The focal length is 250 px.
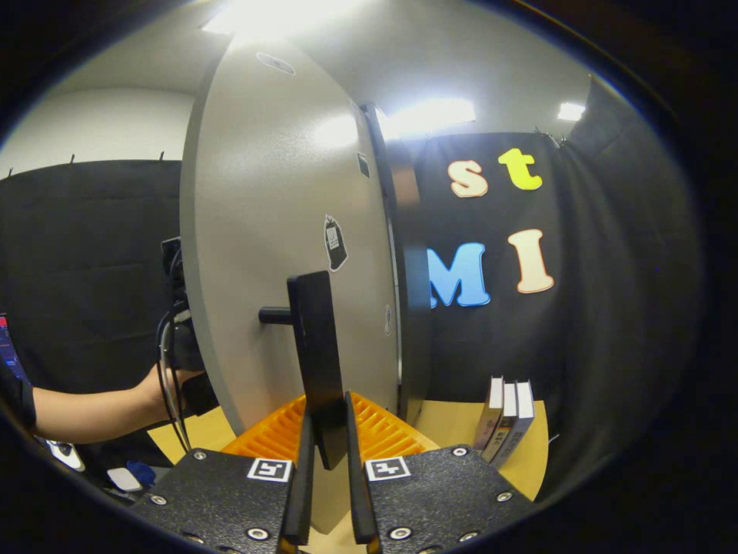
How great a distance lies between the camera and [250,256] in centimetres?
10.4

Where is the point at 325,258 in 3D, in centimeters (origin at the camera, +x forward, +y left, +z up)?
(17.5, 3.1, 1.5)

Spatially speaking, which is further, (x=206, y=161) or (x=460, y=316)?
(x=460, y=316)

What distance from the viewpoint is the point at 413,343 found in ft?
1.43

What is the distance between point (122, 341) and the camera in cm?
36.8

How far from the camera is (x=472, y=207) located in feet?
3.25

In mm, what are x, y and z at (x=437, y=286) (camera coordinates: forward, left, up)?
(962, -275, -42)

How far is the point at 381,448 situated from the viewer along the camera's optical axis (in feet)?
0.24

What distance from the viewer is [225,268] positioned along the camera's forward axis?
0.294ft

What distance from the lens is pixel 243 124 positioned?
98 mm

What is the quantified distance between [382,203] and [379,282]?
14.8 cm

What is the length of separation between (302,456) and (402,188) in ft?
1.49

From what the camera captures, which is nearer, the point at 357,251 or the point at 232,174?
the point at 232,174

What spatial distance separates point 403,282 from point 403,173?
0.27 m

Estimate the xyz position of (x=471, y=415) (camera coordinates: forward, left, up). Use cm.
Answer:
(61.4, -34.8, -48.5)

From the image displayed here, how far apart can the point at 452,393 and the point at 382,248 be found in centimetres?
86.6

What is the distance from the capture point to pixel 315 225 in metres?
0.17

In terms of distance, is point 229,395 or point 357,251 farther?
point 357,251

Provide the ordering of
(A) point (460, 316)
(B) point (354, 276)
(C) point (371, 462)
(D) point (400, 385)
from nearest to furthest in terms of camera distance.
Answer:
(C) point (371, 462) < (B) point (354, 276) < (D) point (400, 385) < (A) point (460, 316)

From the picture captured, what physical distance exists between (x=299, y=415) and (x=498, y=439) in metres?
0.50

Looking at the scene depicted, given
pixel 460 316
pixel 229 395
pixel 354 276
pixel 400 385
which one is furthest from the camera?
pixel 460 316

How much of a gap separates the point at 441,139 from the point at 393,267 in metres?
1.20

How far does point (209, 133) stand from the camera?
0.252 feet
